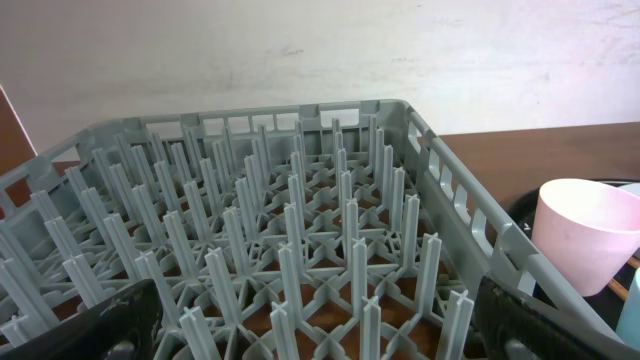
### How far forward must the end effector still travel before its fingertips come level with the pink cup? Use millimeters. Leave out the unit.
181

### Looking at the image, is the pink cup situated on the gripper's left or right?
right

